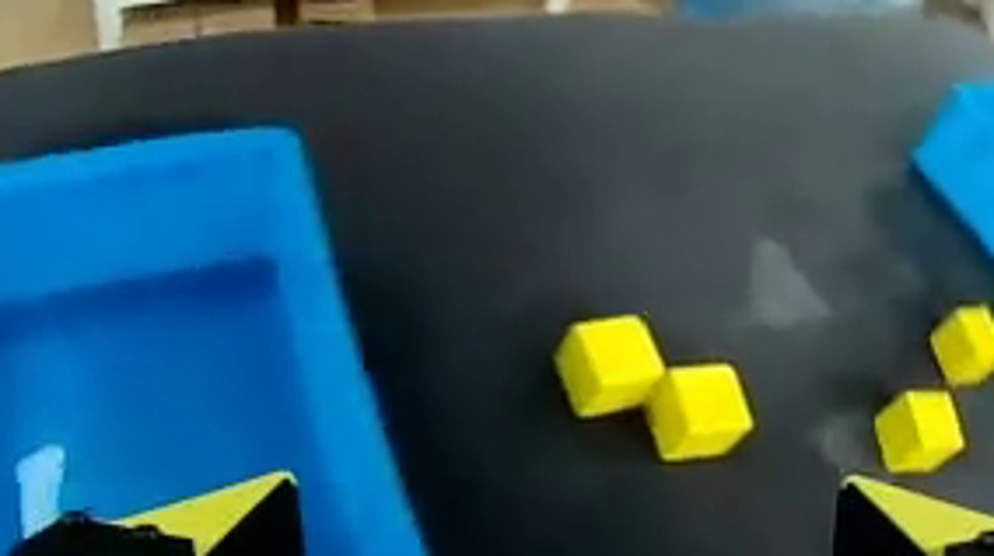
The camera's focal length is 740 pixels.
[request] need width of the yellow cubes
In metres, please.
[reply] 0.044 m
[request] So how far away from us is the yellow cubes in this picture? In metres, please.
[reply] 0.300 m
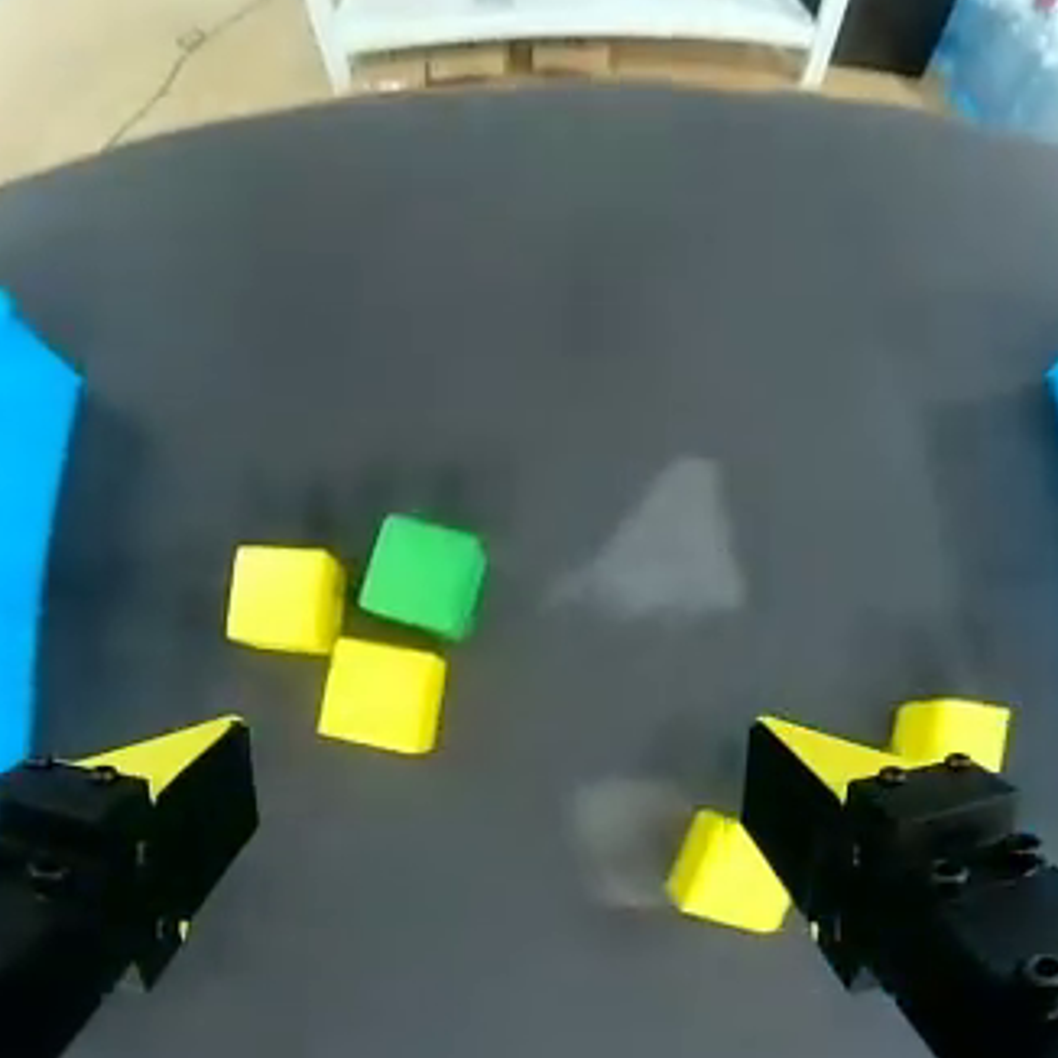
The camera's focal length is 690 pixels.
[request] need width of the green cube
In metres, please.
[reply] 0.035 m
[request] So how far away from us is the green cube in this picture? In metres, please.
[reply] 0.200 m
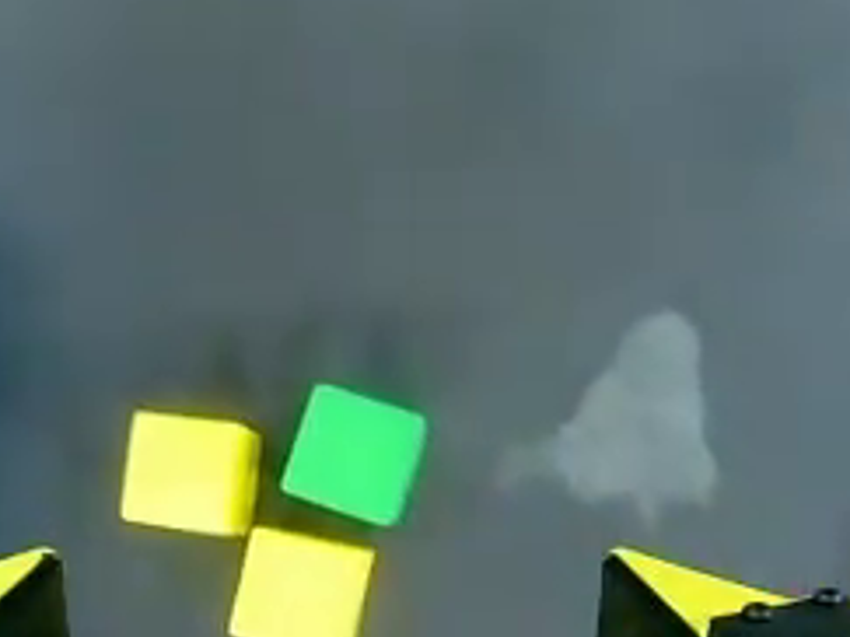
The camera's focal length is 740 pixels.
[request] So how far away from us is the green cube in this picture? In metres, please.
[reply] 0.183 m
